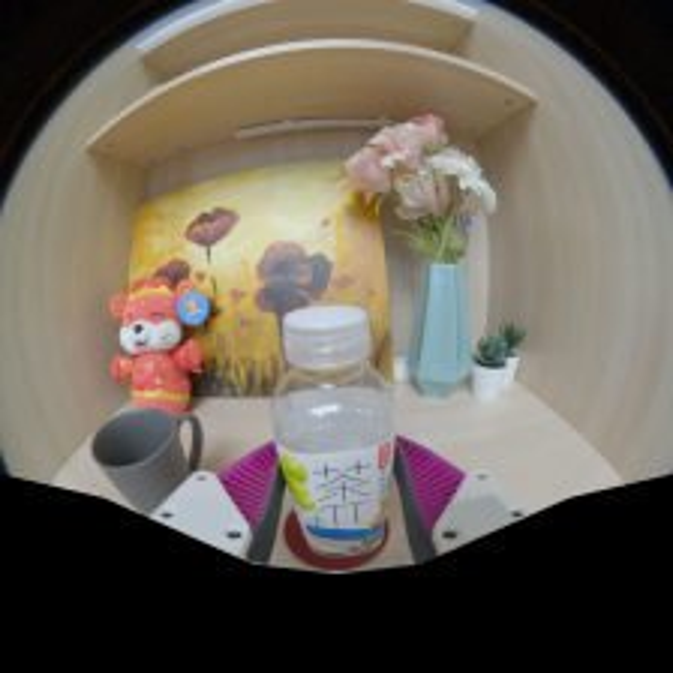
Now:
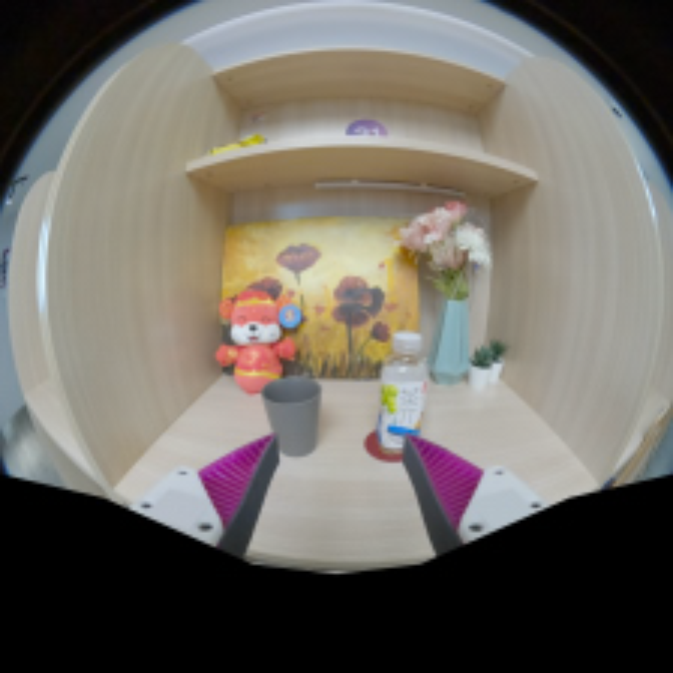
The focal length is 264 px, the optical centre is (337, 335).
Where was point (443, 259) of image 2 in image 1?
[418, 200]
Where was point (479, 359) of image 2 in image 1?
[486, 354]
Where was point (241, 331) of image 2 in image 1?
[127, 335]
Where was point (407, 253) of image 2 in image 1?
[362, 201]
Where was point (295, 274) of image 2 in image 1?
[206, 250]
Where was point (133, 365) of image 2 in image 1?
[15, 385]
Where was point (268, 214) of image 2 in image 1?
[185, 183]
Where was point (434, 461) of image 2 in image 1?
on the gripper
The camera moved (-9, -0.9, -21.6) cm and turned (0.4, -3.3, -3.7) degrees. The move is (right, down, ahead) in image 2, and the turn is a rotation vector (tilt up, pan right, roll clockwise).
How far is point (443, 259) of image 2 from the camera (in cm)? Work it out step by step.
In image 1: (418, 200)
Lens distortion: too large to triangulate
Estimated depth ≈ 52.1 cm
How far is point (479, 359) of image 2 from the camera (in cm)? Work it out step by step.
In image 1: (486, 354)
Lens distortion: too large to triangulate
Estimated depth ≈ 55.1 cm
